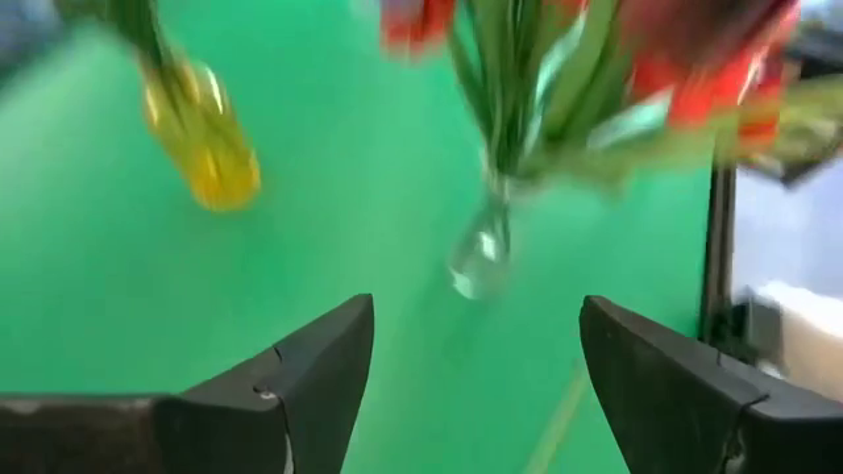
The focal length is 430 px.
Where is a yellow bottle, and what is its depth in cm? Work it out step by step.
Position in the image: (191, 119)
Edge pixels: (166, 149), (235, 116)
Size in pixels = sqrt((235 - 166)^2 + (149 - 116)^2) = 76 px
Actual size ≈ 6.0 cm
Distance from the camera = focal length * actual size / size in pixels = 430 * 6.0 / 76 = 33.9 cm
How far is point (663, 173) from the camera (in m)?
0.480
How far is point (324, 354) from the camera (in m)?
0.079
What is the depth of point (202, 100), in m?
0.321
